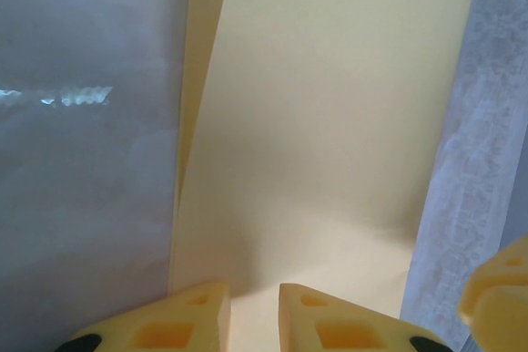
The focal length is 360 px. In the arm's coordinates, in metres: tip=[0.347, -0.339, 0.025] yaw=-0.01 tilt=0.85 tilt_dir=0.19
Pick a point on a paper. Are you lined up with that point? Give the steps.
Paper: pixel (340, 37)
Where the gripper would land if it went straight down: (237, 288)
Error right in the image: about 0.038 m
Error up in the image: about 0.065 m
Image right, in the arm's axes = (cos(yaw), sin(yaw)) = (cos(-0.01), sin(-0.01)) = (1.000, -0.010)
Image up, in the arm's axes = (-sin(yaw), cos(yaw)) = (0.010, 1.000)
Move = error right * image right + error up * image up = 0.038 * (1.000, -0.010) + 0.065 * (0.010, 1.000) = (0.039, 0.065) m
Target = tip + move = (0.347, -0.339) + (0.039, 0.065) = (0.386, -0.274) m
Distance to move = sqrt(0.039^2 + 0.065^2) = 0.076 m
Lined up (within 0.02 m)? 0.076 >= 0.02, so no
